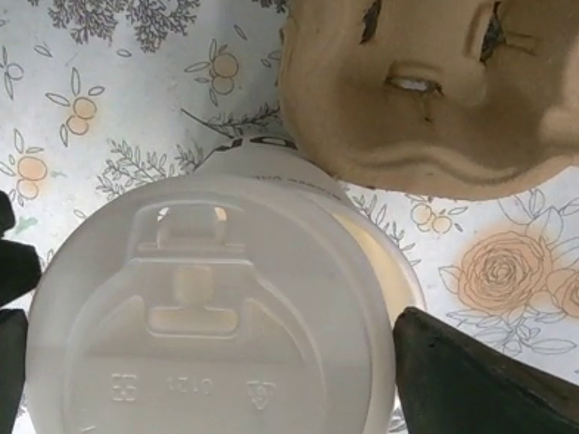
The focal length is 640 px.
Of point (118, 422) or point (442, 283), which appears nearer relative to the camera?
point (118, 422)

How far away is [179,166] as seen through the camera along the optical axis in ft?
0.888

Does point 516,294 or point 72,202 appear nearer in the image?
point 72,202

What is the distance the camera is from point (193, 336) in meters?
0.136

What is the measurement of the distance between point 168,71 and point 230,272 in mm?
146

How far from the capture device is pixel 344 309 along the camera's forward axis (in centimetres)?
13.4

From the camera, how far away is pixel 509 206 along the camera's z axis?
286 millimetres

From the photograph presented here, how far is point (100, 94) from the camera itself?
0.843 feet

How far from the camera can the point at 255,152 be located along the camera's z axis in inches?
9.79

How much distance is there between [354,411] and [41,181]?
189 millimetres

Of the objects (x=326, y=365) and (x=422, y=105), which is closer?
(x=326, y=365)

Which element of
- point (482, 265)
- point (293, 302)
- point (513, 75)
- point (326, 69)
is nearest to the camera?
point (293, 302)

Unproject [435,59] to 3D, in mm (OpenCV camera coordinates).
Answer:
(54, -59, 251)

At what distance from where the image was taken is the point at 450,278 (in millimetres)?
298

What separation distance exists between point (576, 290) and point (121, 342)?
9.29 inches

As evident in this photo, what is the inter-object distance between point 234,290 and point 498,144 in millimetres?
139

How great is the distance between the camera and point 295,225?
13.4 centimetres

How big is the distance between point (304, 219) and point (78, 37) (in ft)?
0.523

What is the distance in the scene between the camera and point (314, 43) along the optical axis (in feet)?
0.674

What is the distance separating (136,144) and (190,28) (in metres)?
0.053

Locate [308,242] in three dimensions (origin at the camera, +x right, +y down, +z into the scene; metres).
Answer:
(0.004, 0.005, 0.134)

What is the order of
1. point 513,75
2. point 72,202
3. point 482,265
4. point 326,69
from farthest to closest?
point 482,265 > point 72,202 > point 513,75 > point 326,69

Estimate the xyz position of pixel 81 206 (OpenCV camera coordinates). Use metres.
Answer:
(-0.092, -0.005, 0.275)
